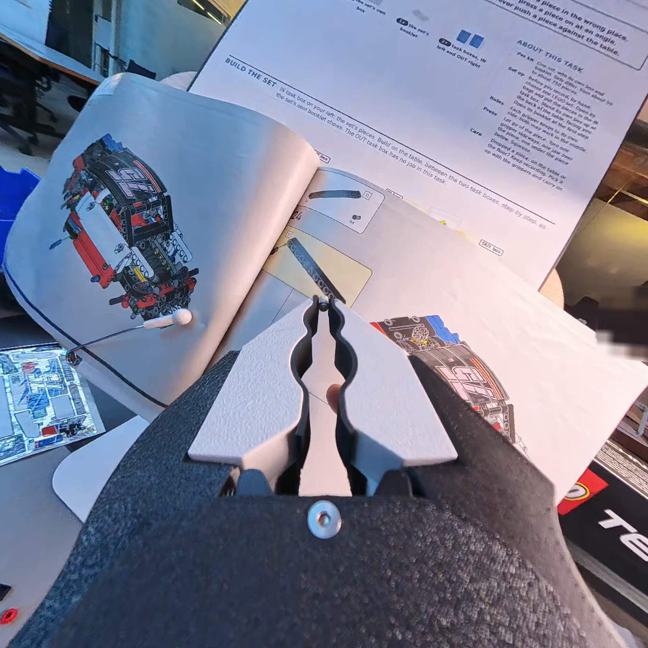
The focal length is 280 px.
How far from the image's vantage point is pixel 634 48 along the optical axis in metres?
0.192

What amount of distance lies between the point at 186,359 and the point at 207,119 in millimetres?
155

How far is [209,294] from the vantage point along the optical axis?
0.568 feet

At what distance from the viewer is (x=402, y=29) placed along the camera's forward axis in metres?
0.201

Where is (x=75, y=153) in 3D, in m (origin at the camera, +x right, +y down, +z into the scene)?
(-0.199, -0.136, 0.224)

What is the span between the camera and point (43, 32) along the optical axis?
277.4 cm

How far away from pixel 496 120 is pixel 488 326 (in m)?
0.141

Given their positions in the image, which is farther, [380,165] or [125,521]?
[380,165]

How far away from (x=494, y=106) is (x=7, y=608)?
48.9 centimetres

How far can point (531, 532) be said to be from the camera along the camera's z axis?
0.167 feet

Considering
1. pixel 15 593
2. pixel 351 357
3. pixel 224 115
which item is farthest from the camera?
pixel 15 593

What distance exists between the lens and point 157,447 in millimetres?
65

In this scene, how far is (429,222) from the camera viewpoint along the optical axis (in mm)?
169

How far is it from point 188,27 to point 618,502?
574.8cm

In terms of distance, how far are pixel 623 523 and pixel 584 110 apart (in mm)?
276

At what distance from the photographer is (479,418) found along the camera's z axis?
2.85 inches

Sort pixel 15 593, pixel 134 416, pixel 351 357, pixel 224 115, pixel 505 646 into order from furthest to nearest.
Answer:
pixel 134 416 > pixel 15 593 > pixel 224 115 > pixel 351 357 > pixel 505 646

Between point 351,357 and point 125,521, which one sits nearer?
point 125,521

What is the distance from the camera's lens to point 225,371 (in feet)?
0.287

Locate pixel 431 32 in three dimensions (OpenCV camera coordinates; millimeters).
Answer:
(77, -208, 200)

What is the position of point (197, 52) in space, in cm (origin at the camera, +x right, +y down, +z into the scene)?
(-169.8, -364.9, 376.8)

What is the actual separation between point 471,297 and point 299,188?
0.126 m

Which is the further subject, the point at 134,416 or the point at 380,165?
the point at 134,416
